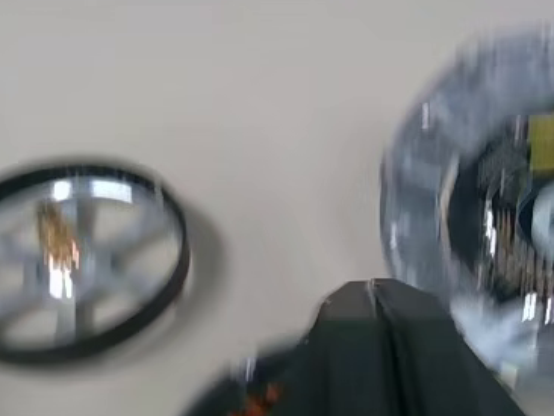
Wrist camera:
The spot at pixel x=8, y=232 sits 22 cm from the camera.
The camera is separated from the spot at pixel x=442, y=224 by 15 cm.
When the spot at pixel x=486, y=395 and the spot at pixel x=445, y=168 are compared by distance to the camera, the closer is the spot at pixel x=486, y=395.
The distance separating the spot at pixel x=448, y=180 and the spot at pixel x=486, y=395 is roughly 9 cm.
